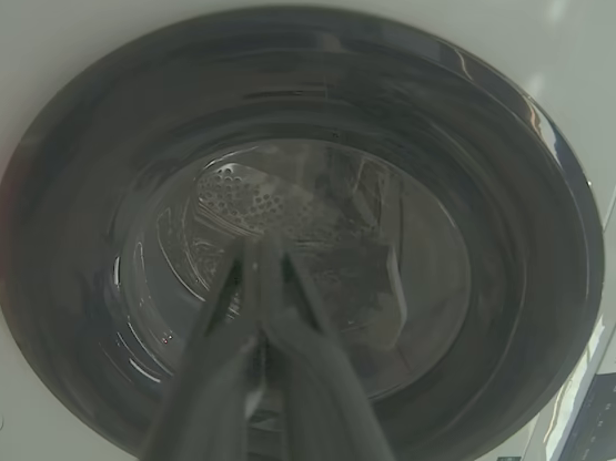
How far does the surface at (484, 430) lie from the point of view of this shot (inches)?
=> 20 in
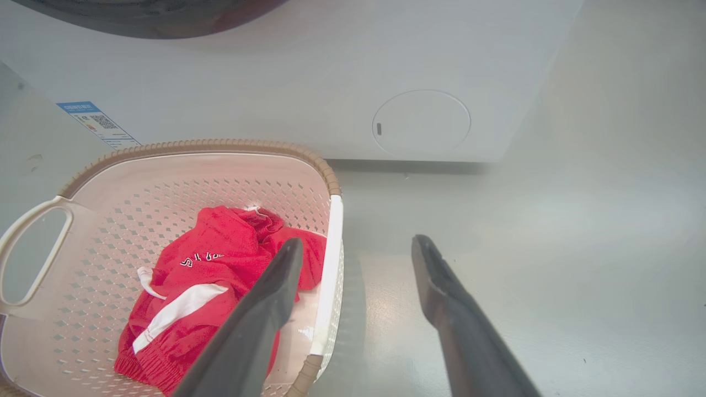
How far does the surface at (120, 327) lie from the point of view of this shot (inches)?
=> 11 in
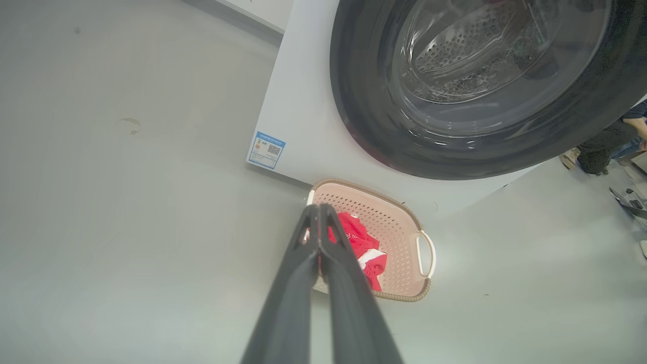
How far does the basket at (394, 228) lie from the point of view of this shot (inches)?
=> 26 in
